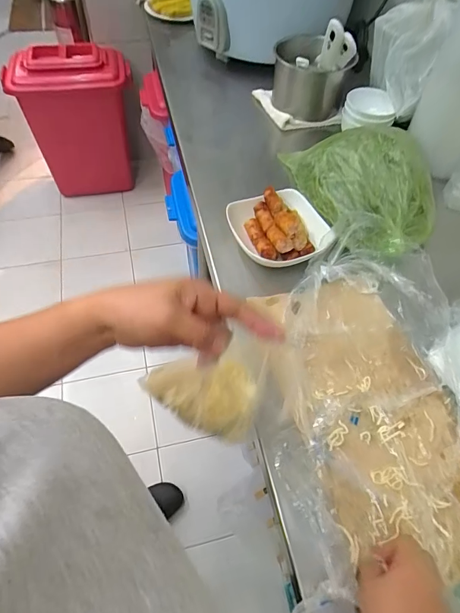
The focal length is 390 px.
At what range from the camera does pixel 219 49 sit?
99.3 centimetres

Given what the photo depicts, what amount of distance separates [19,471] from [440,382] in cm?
50.6

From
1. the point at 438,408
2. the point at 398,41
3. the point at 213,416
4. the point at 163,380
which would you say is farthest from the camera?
the point at 398,41

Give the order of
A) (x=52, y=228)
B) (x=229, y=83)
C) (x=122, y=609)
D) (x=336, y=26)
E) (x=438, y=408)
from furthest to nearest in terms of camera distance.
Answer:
(x=52, y=228) > (x=229, y=83) > (x=336, y=26) > (x=438, y=408) > (x=122, y=609)

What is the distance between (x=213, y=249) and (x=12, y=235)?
1.164 meters

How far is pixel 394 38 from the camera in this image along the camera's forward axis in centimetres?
73.0

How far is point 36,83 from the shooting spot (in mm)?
1412

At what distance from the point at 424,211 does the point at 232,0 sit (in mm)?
646

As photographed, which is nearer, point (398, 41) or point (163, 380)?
point (163, 380)

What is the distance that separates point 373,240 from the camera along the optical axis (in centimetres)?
59.6

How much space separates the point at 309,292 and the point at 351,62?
495 mm

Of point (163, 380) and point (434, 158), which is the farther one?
point (434, 158)

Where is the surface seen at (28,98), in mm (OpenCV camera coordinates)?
(-768, -792, 1481)

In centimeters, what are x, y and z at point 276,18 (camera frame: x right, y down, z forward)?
(11.1, -69.3, 93.3)

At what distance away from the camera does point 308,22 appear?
970mm

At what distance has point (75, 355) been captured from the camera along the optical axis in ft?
1.122

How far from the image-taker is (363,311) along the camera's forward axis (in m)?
0.575

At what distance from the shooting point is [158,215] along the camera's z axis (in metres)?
1.850

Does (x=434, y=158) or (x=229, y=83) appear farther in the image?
(x=229, y=83)

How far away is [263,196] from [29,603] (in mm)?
593

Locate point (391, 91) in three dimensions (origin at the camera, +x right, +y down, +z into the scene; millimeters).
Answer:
(321, -427, 772)

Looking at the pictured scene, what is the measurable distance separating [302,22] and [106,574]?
117.1 centimetres

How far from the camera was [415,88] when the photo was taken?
2.433 feet
